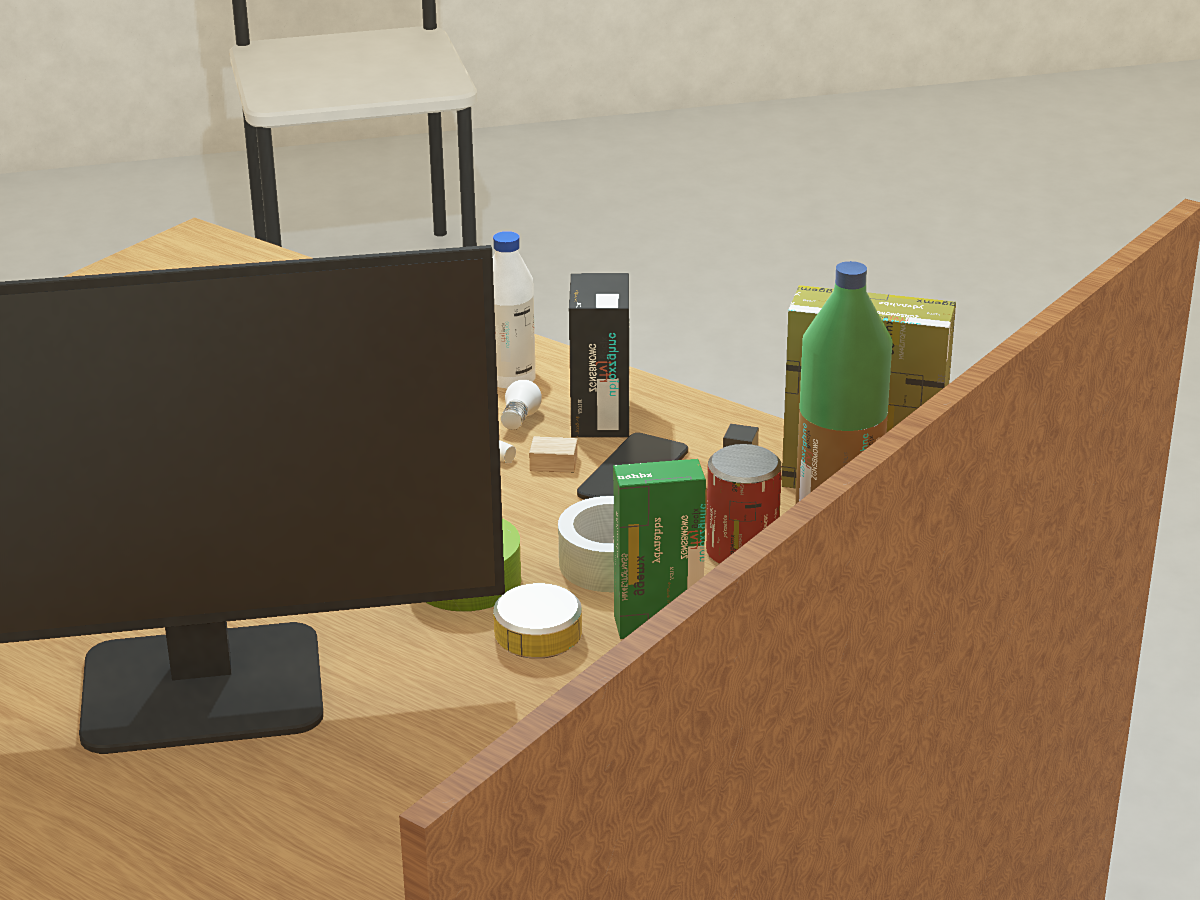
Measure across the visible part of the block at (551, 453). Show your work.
True span ≈ 5.2 cm
Edge pixels: (529, 453), (577, 455)
Span in the image = √((577 − 529)² + (455 − 453)²) = 48 px
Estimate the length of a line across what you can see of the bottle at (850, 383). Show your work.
True span ≈ 8.6 cm
Edge pixels: (801, 381), (889, 385)
Span in the image = √((889 − 801)² + (385 − 381)²) = 88 px
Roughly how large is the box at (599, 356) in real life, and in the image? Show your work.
True span ≈ 18.3 cm
Edge pixels: (599, 273), (599, 437)
Span in the image = 437 − 273 = 164 px
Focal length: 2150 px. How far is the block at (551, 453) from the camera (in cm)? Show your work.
Distance = focal length × true span ÷ span in the image = 2150 × 5.2 ÷ 48 = 232.9 cm
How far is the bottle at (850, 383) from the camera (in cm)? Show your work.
Distance = focal length × true span ÷ span in the image = 2150 × 8.6 ÷ 88 = 210.1 cm
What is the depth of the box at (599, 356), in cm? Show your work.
Distance = focal length × true span ÷ span in the image = 2150 × 18.3 ÷ 164 = 239.9 cm
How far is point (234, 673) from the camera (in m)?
2.017
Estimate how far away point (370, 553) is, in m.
1.962
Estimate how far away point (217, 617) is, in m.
1.971
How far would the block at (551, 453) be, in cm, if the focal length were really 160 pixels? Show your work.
Distance = focal length × true span ÷ span in the image = 160 × 5.2 ÷ 48 = 17.3 cm
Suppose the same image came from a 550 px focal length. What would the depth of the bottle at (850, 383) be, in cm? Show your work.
Distance = focal length × true span ÷ span in the image = 550 × 8.6 ÷ 88 = 53.8 cm
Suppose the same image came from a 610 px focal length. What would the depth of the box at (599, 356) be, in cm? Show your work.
Distance = focal length × true span ÷ span in the image = 610 × 18.3 ÷ 164 = 68.1 cm
